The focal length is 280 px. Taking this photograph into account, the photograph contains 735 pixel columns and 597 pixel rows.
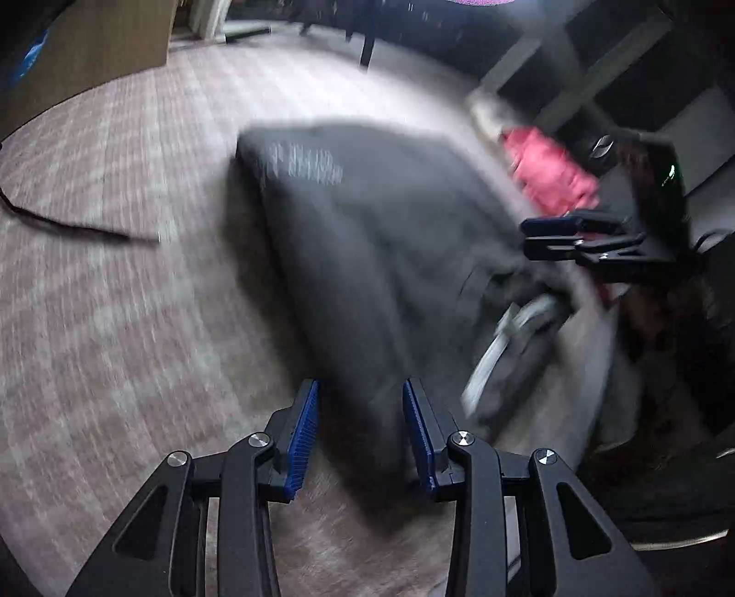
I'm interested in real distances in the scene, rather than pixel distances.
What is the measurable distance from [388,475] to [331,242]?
0.110 meters

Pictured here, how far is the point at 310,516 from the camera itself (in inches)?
4.03

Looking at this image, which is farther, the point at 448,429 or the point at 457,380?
the point at 457,380

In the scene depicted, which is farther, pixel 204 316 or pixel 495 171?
pixel 495 171

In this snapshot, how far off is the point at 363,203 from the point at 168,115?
185 millimetres

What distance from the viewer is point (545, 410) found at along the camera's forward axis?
19.2 cm

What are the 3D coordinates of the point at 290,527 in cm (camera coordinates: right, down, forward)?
(-3.3, 10.1, 9.6)

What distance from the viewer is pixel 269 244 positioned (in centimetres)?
14.5

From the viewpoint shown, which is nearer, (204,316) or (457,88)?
(204,316)

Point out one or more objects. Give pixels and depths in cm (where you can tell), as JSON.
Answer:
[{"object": "dark grey garment", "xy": [367, 238], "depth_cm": 13.9}, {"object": "black strap", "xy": [68, 228]}, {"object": "pink garment", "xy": [547, 170], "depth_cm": 33.0}]

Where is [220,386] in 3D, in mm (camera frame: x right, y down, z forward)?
(-63, 36, 110)

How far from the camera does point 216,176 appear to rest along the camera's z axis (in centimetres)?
14.5

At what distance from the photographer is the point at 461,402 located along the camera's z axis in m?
0.135

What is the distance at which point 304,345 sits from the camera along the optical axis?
0.133 metres

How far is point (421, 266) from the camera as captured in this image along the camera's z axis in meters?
0.152

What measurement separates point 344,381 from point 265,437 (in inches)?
1.81

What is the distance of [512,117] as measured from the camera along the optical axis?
0.411 meters

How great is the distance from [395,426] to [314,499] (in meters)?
0.053
